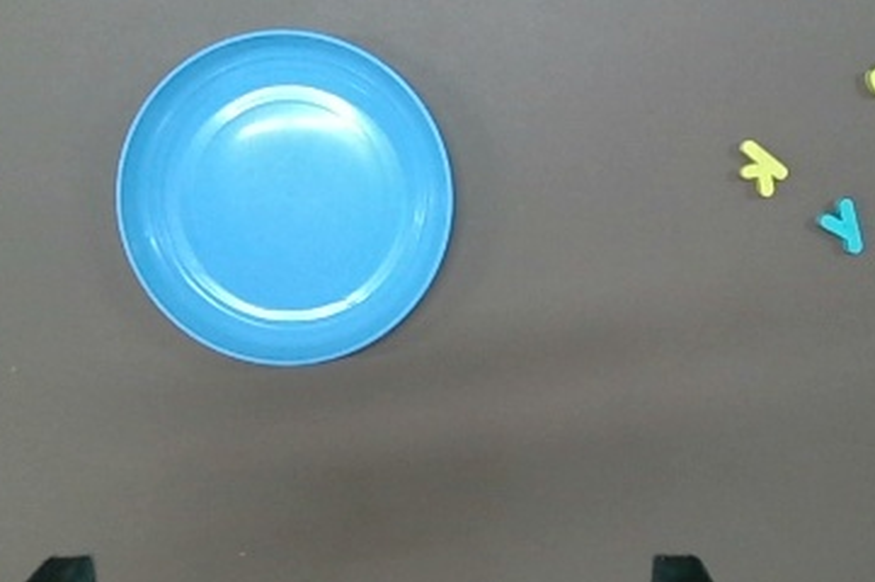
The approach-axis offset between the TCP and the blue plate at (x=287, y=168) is 16.1 in.
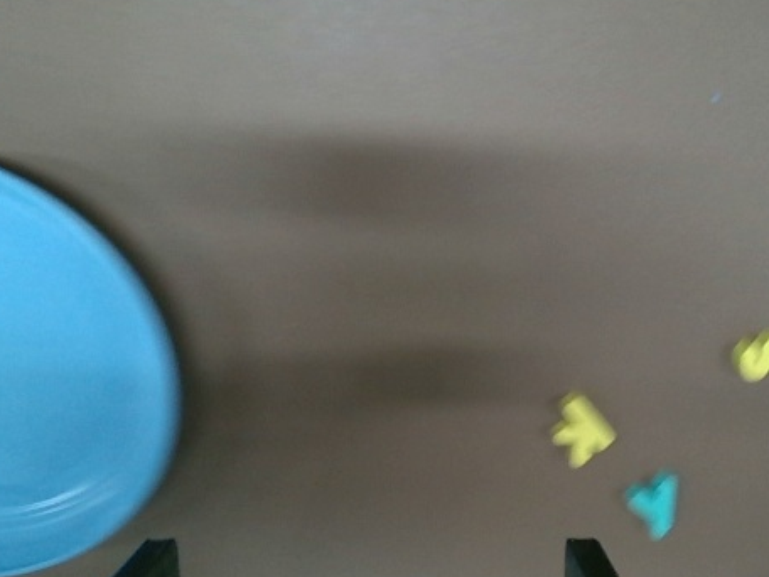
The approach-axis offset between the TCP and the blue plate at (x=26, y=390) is 5.0 in.
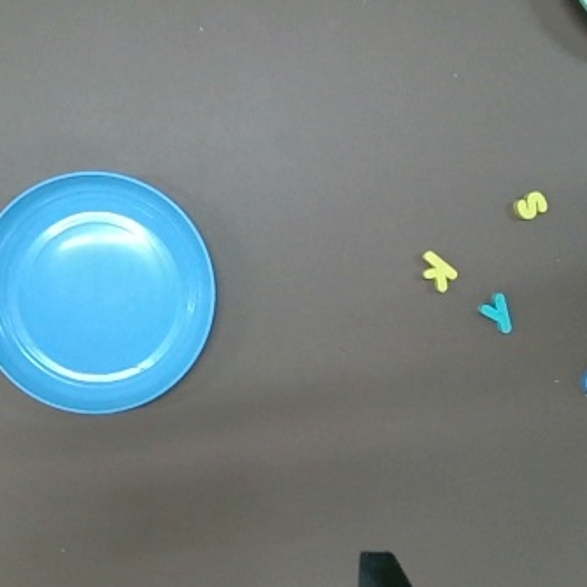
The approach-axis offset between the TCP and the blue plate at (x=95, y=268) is 16.1 in.
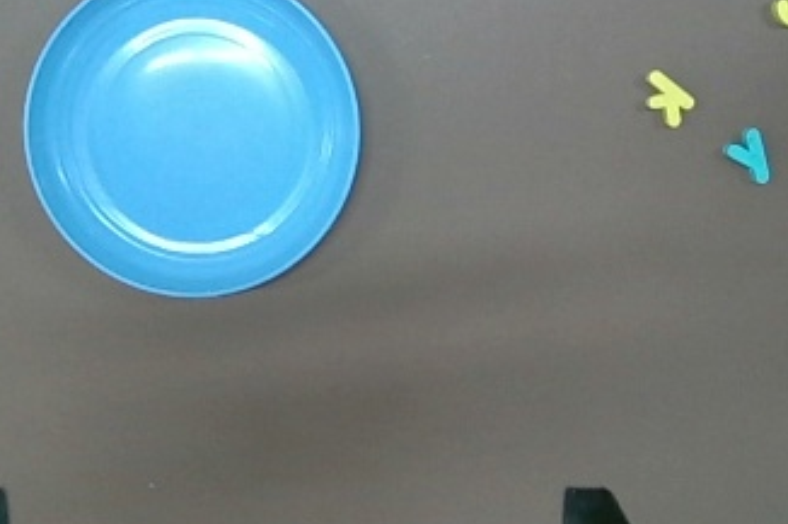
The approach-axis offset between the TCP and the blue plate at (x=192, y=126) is 16.1 in.
